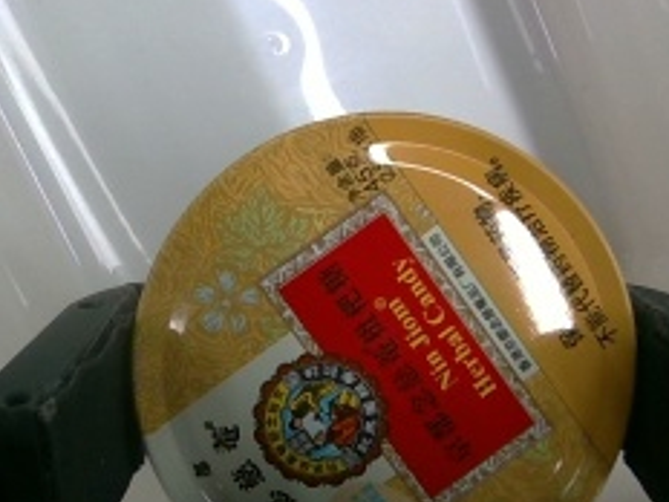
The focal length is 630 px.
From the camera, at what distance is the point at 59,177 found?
6.73 inches

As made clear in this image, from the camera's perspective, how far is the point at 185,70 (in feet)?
0.576

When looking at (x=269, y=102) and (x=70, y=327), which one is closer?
(x=70, y=327)

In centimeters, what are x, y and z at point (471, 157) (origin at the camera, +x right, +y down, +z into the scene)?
(1.8, -1.2, 8.4)

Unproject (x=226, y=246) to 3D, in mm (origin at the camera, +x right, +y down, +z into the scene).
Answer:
(-14, 0, 83)

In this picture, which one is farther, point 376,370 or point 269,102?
point 269,102

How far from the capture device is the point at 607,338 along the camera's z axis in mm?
85

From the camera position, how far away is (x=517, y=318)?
0.084 metres

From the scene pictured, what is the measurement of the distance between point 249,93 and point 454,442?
124 millimetres

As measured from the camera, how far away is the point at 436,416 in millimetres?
84

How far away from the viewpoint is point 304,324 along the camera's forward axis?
0.273 feet

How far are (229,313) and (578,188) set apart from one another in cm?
14.4

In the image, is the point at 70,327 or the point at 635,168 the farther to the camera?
the point at 635,168

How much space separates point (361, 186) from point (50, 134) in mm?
121

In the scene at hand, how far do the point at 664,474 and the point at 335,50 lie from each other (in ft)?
0.456

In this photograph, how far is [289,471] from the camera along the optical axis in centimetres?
8.4

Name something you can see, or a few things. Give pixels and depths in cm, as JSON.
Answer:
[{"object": "round gold candy tin", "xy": [384, 362], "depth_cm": 8.3}]

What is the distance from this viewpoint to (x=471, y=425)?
8.4cm
